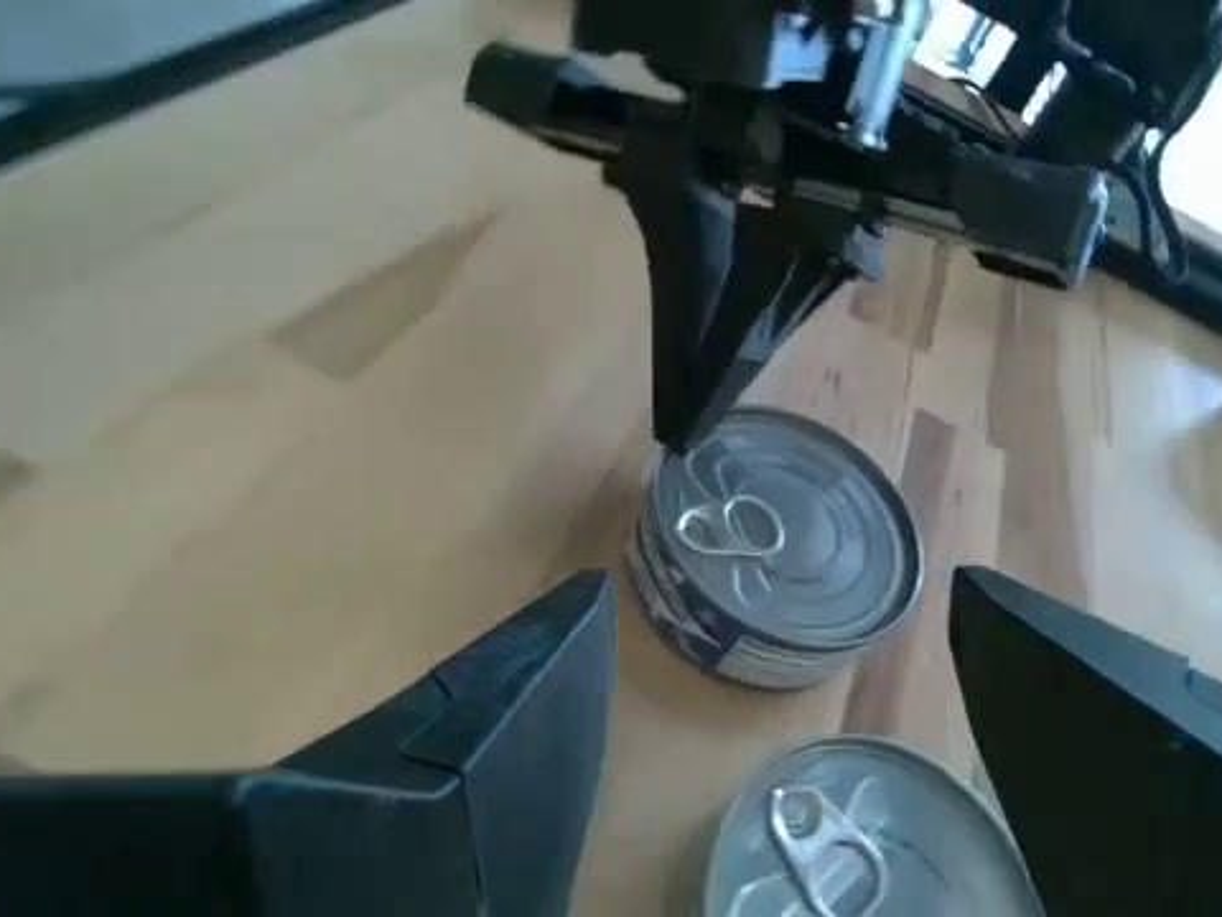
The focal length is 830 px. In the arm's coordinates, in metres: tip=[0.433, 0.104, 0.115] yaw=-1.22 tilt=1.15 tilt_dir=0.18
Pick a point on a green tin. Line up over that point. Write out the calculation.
Green tin: pixel (866, 836)
Going straight down, the gripper lands at: (582, 879)
Gap right in the image ≈ 0.060 m
Gap up in the image ≈ 0.007 m
Image right, in the arm's axes = (cos(yaw), sin(yaw)) = (cos(-1.22), sin(-1.22)) = (0.344, -0.939)
Image up, in the arm's axes = (-sin(yaw), cos(yaw)) = (0.939, 0.344)
Move = gap right · image right + gap up · image up = 0.060 · (0.344, -0.939) + 0.007 · (0.939, 0.344) = (0.027, -0.054) m
Target = tip + move = (0.433, 0.104) + (0.027, -0.054) = (0.460, 0.050) m
Distance to move = √(0.027² + (-0.054)²) = 0.060 m
Lined up before moving (within 0.02 m)? 0.060 ≥ 0.02, so no
